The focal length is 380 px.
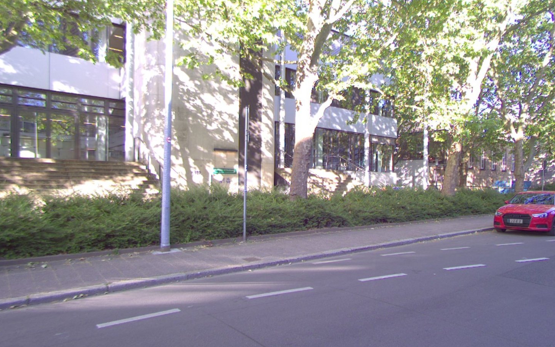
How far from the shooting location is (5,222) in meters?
6.94

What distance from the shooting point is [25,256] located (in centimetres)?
683

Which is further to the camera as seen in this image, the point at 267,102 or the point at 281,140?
the point at 281,140

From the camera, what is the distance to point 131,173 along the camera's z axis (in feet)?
50.8

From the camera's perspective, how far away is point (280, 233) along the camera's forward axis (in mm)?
10096

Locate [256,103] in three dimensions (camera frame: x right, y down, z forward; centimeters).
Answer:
(-106, -343, 1939)

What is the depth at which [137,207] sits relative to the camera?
881cm

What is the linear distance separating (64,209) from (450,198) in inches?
563

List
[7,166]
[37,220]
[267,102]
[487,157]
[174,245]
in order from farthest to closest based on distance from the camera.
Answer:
1. [487,157]
2. [267,102]
3. [7,166]
4. [174,245]
5. [37,220]

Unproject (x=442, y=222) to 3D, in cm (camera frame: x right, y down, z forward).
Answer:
(623, 177, 1403)

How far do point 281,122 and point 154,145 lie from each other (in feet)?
24.5

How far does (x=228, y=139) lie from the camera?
18.4 meters

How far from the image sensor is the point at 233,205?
1062cm

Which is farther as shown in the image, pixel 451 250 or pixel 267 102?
pixel 267 102

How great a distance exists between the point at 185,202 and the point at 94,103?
487 inches

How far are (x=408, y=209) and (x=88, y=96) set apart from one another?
16073 millimetres

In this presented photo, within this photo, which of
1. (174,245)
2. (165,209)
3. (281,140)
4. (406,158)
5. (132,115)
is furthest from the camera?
(406,158)

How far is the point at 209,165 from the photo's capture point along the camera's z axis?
17.8 metres

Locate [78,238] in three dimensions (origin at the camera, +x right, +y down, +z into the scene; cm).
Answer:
(-380, 119, 743)

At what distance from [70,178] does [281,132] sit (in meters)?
11.1

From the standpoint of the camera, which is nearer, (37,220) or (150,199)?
(37,220)

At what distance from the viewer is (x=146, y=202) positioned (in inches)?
369

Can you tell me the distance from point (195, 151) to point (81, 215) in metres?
9.51
